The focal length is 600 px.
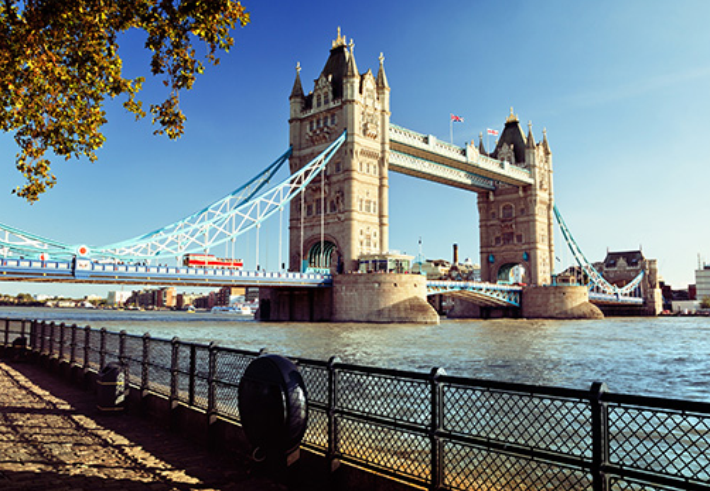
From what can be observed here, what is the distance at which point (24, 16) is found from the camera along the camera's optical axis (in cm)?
786

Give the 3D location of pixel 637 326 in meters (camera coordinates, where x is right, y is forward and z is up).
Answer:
(29.26, 63.66, -8.35)

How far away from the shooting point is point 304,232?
74919 mm

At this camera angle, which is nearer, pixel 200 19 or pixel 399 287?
pixel 200 19

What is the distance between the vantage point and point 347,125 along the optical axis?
68.6m

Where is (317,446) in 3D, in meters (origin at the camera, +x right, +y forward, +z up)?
(-0.40, 6.45, -2.13)

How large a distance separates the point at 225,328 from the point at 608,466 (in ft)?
161

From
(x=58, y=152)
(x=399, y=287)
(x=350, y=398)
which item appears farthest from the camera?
(x=399, y=287)

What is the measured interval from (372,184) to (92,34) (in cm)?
6305

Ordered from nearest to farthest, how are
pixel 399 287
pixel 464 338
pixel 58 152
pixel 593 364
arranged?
pixel 58 152 < pixel 593 364 < pixel 464 338 < pixel 399 287

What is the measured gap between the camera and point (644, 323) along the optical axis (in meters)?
74.2

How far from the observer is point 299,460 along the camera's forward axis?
642cm

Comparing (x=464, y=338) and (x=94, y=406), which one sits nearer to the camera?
(x=94, y=406)

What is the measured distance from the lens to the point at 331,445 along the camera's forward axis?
20.1 feet

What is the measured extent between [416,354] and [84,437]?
1961 cm

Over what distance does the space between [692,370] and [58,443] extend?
22.3 metres

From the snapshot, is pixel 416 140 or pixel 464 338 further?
pixel 416 140

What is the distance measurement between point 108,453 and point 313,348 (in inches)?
851

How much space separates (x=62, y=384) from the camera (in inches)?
500

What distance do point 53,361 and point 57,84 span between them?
8018mm

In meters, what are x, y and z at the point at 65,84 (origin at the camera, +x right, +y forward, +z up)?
(-4.34, 8.92, 2.42)

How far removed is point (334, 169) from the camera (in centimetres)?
7097

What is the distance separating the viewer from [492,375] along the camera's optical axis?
19456mm
